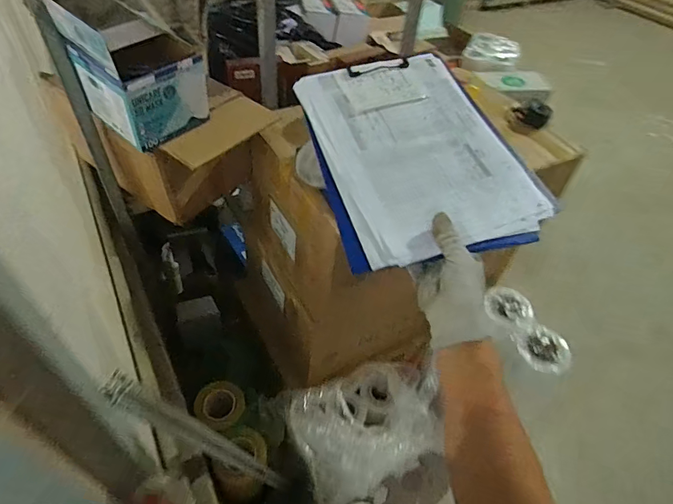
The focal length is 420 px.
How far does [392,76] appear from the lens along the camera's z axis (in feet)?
1.968

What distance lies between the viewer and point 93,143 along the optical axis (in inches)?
34.25

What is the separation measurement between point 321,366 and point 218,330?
358 millimetres

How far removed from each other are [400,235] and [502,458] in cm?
23.3

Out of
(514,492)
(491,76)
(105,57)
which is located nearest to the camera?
(514,492)

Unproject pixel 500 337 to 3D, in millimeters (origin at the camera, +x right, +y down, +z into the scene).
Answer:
(406, 213, 1065)

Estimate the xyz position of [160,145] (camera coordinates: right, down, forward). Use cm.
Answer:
(-34.0, -20.6, 78.4)

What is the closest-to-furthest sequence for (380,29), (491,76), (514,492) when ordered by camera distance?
(514,492), (380,29), (491,76)

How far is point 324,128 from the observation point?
1.749 ft

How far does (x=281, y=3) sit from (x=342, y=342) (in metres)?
0.982

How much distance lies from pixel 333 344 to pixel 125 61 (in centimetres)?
76.5

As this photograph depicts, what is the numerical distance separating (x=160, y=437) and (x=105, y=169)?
59.7 cm

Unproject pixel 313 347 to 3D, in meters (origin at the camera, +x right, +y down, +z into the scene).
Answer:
(-0.060, 0.240, 1.046)

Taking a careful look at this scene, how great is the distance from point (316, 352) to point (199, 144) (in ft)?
1.874

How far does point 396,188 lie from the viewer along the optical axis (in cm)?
50.4

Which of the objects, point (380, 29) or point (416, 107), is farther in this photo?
point (380, 29)

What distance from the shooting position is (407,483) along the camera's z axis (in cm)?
125.0

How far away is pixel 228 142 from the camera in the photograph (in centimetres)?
83.1

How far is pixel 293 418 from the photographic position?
0.903 metres

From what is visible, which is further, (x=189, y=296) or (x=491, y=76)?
(x=491, y=76)

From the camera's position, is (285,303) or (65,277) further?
(285,303)

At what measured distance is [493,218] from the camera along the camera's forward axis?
49.7 cm

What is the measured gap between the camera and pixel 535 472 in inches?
14.36
